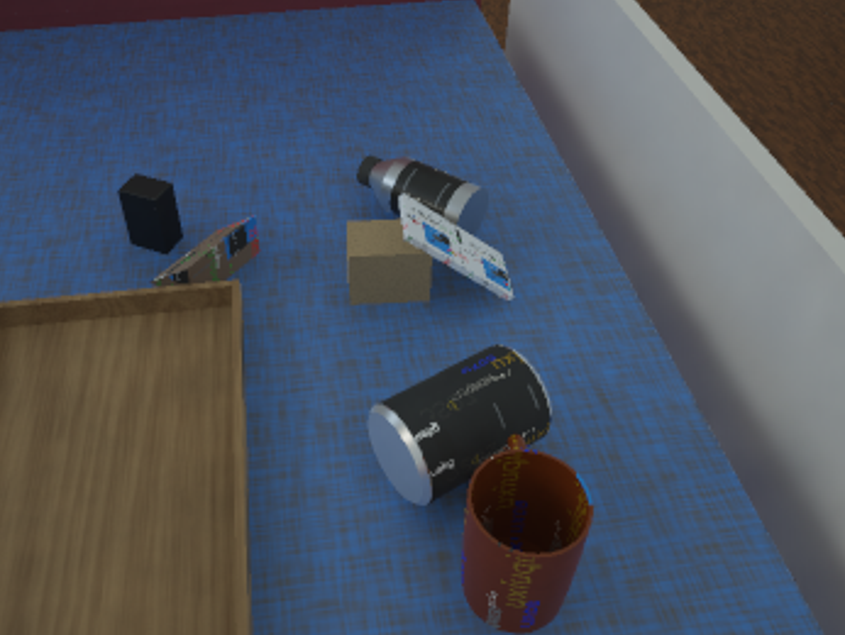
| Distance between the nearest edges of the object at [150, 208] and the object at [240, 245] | 1.3 cm |
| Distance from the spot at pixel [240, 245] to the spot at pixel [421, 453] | 29.7 cm |
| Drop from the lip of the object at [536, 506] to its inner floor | 9.0 cm |
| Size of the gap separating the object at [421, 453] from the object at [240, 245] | 21.4 cm |
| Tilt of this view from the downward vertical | 45° |
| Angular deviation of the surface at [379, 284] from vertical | 0° |
